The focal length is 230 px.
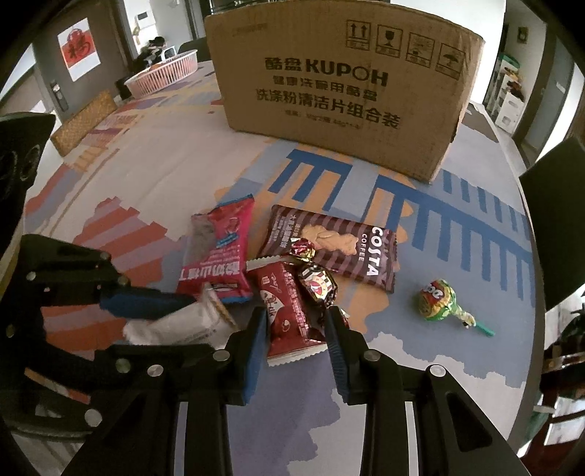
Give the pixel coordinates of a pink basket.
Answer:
(165, 71)

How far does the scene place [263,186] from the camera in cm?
18.3

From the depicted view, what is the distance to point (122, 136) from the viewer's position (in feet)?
0.963

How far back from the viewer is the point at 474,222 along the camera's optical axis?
156 millimetres

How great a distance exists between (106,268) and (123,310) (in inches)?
1.13

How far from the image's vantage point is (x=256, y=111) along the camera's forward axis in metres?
0.193

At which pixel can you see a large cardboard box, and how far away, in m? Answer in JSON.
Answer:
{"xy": [335, 84], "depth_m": 0.136}

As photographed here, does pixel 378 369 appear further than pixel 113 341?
No

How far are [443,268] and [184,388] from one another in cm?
16.9

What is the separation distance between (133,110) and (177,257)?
53.4 cm

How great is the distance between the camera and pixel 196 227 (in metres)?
0.160

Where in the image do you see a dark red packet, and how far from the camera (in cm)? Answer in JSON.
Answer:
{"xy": [289, 311], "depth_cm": 11.3}

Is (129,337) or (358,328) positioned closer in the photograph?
(129,337)

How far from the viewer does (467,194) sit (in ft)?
0.563

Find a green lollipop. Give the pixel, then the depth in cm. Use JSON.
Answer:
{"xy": [435, 298], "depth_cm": 10.7}

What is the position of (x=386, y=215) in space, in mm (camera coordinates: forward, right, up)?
(163, 70, 29)

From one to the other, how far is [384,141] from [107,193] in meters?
0.323

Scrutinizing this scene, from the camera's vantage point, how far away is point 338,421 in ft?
0.322

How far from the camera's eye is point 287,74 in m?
0.144

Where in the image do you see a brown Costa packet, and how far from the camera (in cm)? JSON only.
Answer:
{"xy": [340, 241], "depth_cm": 14.3}

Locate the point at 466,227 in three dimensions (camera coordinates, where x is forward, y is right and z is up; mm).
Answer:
(153, 147, 21)

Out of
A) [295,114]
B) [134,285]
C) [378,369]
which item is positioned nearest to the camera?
[378,369]

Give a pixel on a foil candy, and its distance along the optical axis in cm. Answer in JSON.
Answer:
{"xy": [316, 282], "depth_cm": 12.0}
